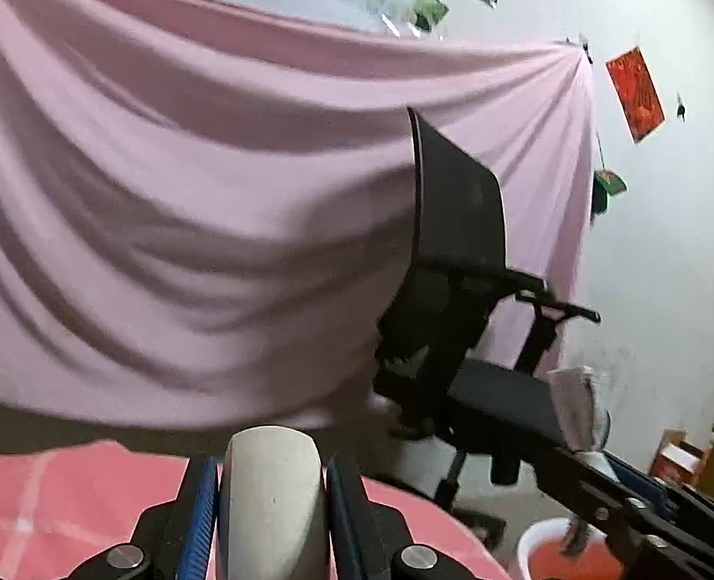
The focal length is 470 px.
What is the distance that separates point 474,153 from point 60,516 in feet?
3.95

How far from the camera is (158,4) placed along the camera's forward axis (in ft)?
2.64

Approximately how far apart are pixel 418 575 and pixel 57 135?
957mm

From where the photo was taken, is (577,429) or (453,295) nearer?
(577,429)

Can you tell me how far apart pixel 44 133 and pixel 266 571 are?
94.4cm

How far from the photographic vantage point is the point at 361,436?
4.073 ft

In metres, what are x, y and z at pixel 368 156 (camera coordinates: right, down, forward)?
(0.034, -0.313, 1.077)

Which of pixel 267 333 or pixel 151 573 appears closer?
pixel 151 573

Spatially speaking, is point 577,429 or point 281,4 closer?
point 577,429

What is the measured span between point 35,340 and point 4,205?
28.5 cm

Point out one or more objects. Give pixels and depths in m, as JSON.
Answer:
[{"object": "white pebble", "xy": [274, 533], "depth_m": 0.091}]

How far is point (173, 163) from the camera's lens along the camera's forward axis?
87.8cm

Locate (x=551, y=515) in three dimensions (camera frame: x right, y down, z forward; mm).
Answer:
(733, 761, 1448)

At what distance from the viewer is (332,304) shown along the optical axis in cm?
107.4

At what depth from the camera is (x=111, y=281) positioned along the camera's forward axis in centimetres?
84.8

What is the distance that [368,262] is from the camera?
1.09 meters

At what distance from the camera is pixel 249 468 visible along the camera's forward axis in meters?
0.10

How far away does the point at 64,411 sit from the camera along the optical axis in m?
0.81
